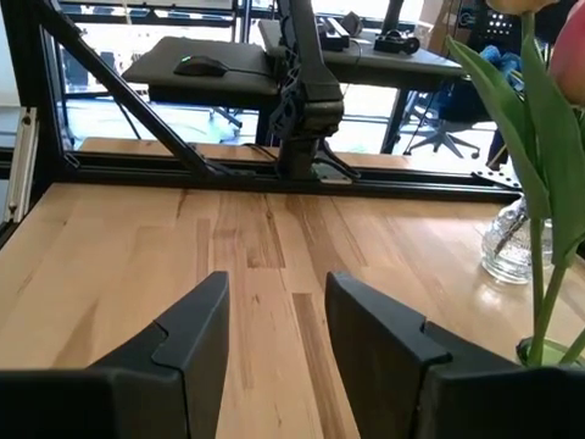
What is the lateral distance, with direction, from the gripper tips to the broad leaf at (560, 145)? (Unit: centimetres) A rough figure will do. It comes to 12 cm right.
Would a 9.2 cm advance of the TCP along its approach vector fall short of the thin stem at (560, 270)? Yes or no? No.
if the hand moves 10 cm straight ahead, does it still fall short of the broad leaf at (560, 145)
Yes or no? No.
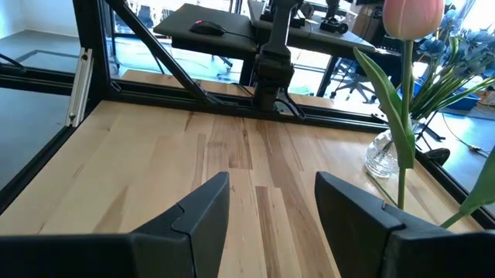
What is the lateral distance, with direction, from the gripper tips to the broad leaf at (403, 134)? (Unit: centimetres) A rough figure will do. It comes to 10 cm right.
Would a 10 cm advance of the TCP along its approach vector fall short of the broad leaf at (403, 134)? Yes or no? No.
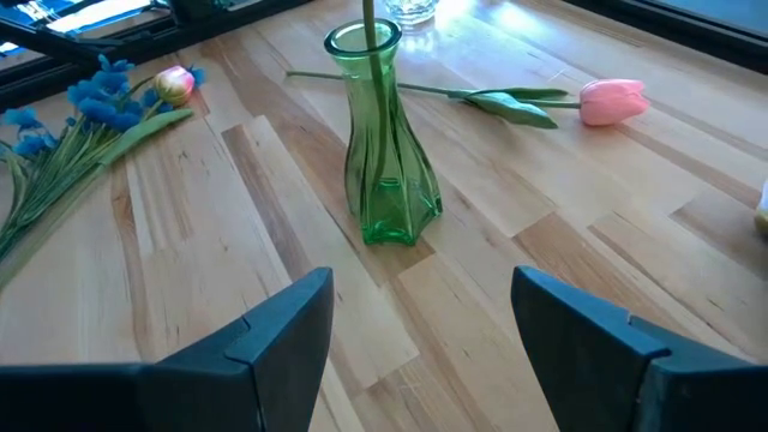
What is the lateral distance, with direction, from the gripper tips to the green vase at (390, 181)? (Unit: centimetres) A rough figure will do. It comes to 1 cm left.
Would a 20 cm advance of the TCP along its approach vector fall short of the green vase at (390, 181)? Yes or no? No.
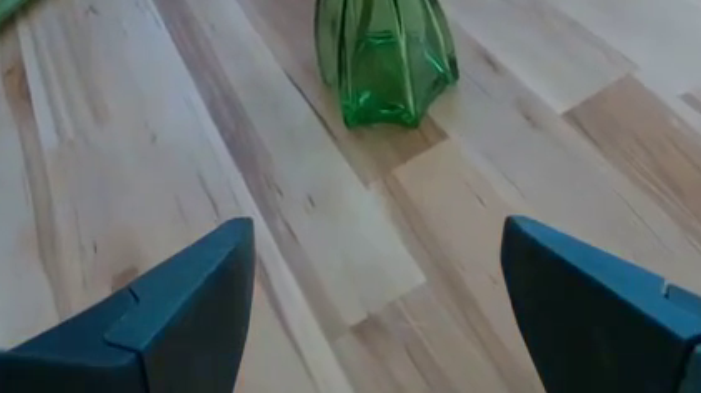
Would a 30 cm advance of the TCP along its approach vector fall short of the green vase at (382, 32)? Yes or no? No.
